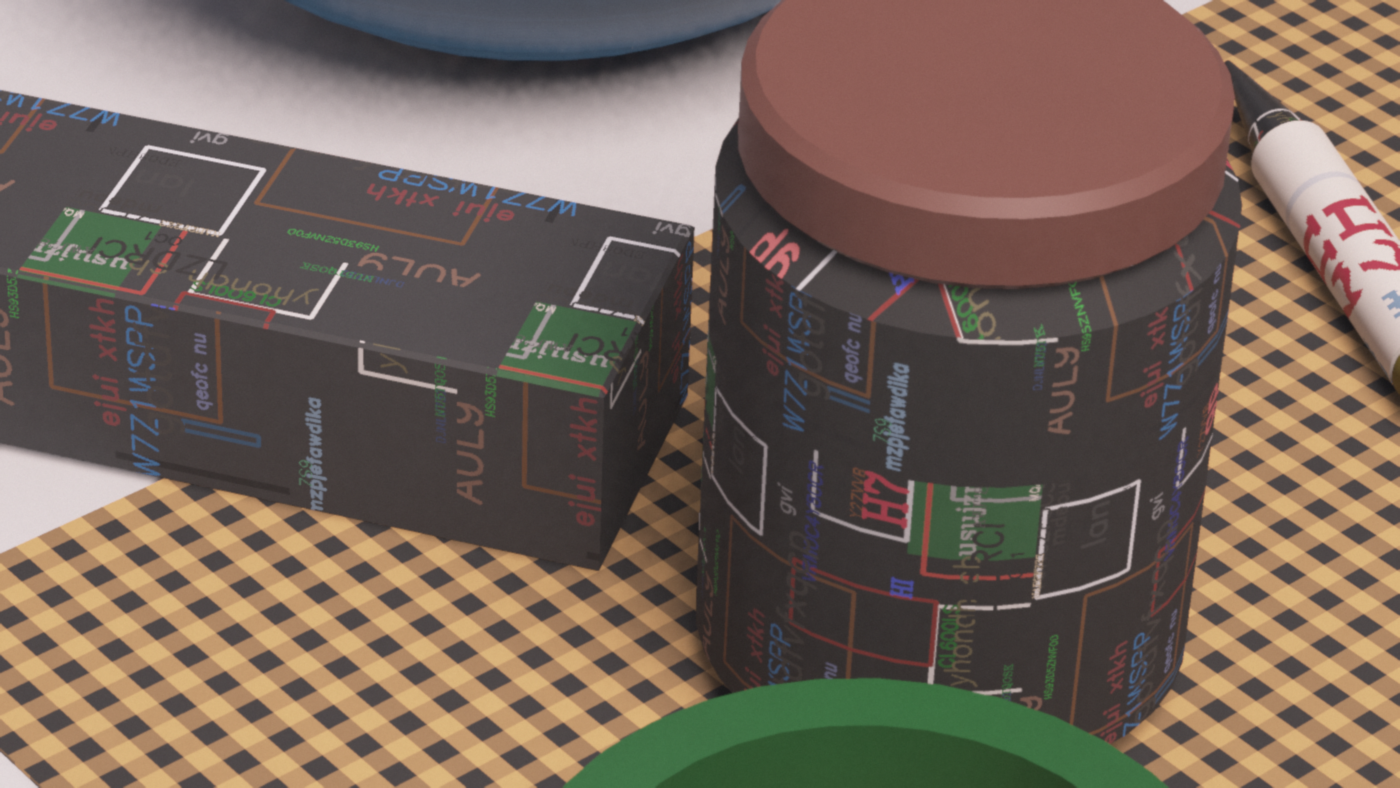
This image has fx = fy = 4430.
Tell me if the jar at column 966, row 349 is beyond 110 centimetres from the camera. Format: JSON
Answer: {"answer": false}
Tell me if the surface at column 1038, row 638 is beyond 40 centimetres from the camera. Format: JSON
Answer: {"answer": true}
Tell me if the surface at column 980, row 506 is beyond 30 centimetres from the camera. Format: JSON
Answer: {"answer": true}
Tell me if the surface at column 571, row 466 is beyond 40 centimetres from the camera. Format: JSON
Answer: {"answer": true}
